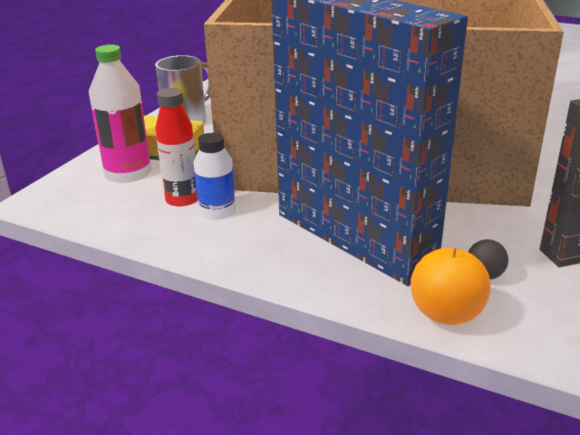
- Camera distance of the bottle located at x=176, y=149? A rough figure will do.
- 0.82 m
- Camera distance of the ball located at x=491, y=256? A rough figure will do.
- 0.69 m
- Need depth of the box located at x=367, y=124 from the camera. A rough figure will do.
- 0.67 m
- How far into the scene is the spot at x=432, y=277, counting from the camera? A rough figure will do.
- 0.63 m
- How big is the depth gap between the spot at x=555, y=191 and the spot at x=436, y=22? A rough figure will do.
- 0.13 m
- Please estimate how far the ball located at x=491, y=256 lies from the bottle located at x=176, y=149. A rough figure will do.
- 0.39 m
- Range to the spot at x=370, y=145? A rough figure will do.
- 0.68 m
